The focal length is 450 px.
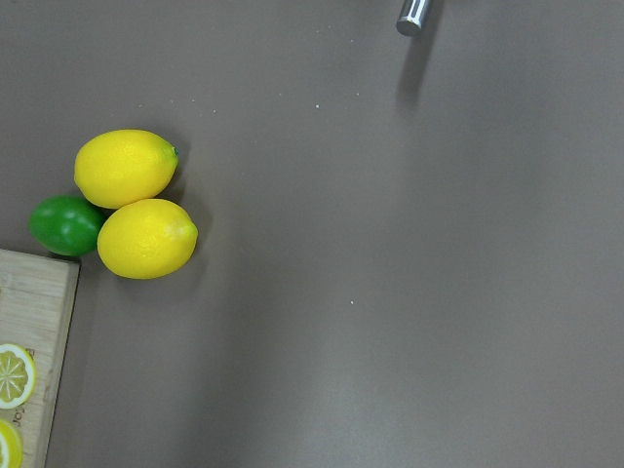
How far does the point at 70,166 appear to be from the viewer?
0.45m

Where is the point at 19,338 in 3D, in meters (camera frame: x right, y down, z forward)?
(-0.274, 0.099, 0.418)

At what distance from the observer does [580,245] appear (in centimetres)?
35.4

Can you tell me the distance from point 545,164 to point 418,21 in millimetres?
152

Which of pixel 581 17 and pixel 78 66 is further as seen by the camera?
pixel 78 66

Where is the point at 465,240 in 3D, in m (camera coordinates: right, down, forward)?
(0.125, 0.006, 0.370)

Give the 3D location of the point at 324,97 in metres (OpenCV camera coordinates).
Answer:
(0.010, -0.121, 0.405)

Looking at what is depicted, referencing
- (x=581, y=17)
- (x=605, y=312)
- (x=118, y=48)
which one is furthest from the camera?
(x=118, y=48)

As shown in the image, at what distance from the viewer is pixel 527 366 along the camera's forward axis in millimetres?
353

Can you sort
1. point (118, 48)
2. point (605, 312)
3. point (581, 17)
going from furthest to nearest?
point (118, 48) > point (581, 17) > point (605, 312)

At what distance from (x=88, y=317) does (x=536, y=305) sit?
396mm

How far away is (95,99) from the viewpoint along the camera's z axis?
448mm

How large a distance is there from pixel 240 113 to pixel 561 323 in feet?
1.06

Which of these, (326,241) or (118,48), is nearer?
(326,241)

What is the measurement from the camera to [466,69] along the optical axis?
0.38 meters

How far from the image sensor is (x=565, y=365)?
1.140ft

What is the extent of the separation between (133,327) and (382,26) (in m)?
0.35

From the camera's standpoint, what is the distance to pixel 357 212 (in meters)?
0.39

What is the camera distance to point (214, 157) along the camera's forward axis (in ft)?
1.37

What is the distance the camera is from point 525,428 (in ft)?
1.14

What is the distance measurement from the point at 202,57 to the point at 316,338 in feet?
0.93
